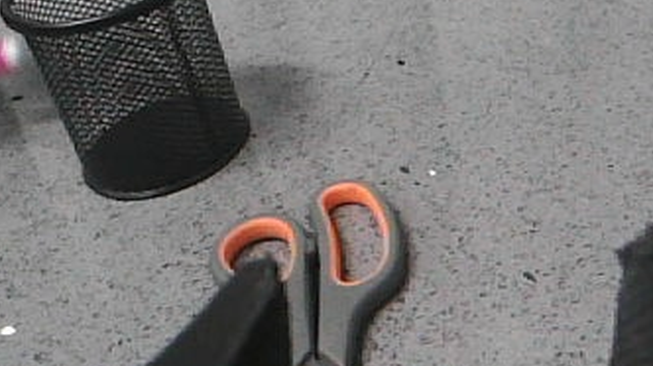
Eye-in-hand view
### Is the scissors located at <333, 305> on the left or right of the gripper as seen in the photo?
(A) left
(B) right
(A) left

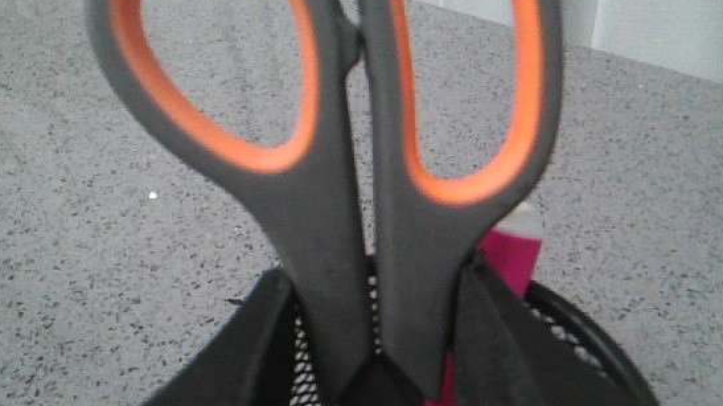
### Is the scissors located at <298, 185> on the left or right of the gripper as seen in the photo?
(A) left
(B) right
(A) left

